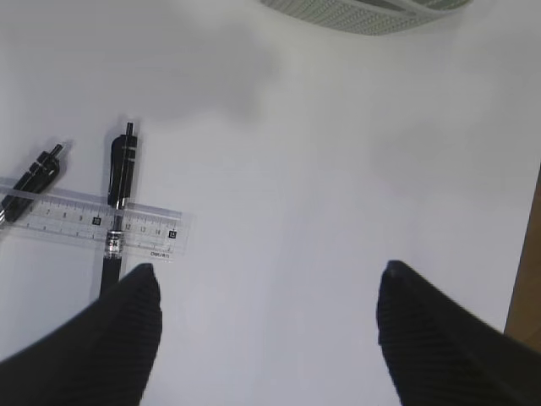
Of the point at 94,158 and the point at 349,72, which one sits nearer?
the point at 94,158

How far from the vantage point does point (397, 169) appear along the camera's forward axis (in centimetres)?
34.4

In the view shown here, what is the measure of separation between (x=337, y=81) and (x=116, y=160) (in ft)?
0.577

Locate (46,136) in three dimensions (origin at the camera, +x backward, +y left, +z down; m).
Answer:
(-0.279, 0.150, -0.034)

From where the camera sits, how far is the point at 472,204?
14.30 inches

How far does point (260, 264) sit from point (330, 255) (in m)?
0.058

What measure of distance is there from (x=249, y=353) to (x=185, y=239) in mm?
101

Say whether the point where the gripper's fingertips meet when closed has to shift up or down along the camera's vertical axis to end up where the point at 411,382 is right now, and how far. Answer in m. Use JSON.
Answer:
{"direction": "down", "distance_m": 0.020}

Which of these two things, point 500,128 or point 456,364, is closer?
point 456,364

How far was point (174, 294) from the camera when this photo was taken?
0.304 metres

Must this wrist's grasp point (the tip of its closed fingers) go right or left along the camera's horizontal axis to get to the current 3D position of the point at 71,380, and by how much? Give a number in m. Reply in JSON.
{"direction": "left", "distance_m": 0.032}

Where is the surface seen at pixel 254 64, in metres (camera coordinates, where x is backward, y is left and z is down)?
(-0.310, 0.013, -0.091)

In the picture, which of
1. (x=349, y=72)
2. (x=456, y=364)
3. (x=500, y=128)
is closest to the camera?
(x=456, y=364)

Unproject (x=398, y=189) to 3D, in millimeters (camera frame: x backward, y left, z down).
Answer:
(-345, -105, 2)

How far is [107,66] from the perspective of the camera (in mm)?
286

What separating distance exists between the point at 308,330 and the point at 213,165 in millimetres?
151

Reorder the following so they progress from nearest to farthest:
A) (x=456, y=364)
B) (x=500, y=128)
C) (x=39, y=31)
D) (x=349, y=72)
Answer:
(x=456, y=364) < (x=39, y=31) < (x=349, y=72) < (x=500, y=128)

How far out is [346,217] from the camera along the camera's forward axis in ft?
1.098

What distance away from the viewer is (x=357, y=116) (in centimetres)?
33.3

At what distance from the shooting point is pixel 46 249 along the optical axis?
281 mm

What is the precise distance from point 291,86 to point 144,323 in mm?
247

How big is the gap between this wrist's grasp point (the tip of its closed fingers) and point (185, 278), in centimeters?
19.9

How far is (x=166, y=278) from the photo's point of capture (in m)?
0.302

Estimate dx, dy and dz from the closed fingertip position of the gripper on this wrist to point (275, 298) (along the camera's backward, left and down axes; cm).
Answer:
(-20.2, -0.4, 6.1)

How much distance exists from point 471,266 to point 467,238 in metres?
0.025

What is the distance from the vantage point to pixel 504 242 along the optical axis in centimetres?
37.4
